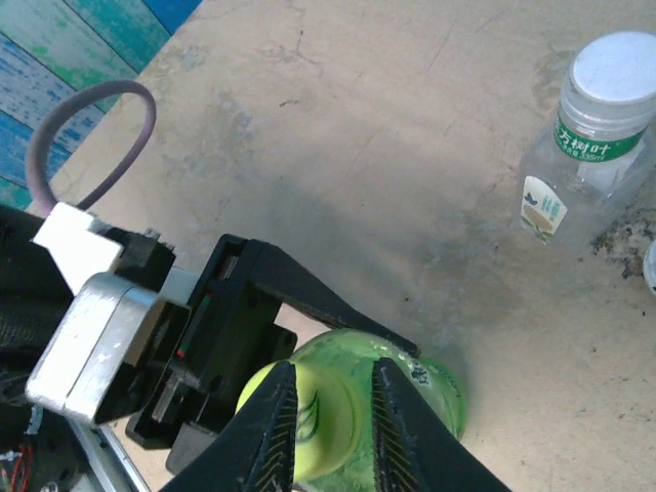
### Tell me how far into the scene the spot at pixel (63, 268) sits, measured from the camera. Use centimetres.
13.3

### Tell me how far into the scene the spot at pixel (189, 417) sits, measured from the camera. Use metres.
0.182

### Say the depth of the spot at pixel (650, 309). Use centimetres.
27.0

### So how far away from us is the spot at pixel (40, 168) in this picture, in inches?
6.0

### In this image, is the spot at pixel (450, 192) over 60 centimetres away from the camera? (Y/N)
N

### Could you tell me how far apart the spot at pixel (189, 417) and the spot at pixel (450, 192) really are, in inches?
10.5

